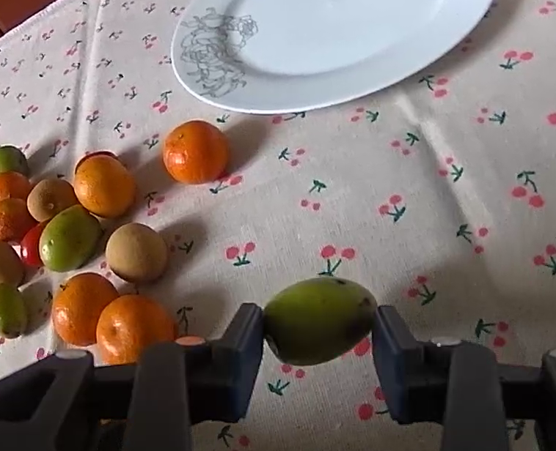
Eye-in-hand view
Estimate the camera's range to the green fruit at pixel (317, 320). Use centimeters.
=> Looks like 13.7 cm.
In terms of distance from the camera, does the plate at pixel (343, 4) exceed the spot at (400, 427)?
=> Yes
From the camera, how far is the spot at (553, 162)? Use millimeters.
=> The spot at (553, 162) sits about 200 mm away.
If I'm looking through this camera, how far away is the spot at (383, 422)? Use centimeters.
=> The camera is 17.2 cm from the spot at (383, 422).
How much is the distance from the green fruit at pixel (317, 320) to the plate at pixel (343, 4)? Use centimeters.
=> Around 23.4 cm, point to point.
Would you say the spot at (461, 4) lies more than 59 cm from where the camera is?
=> No
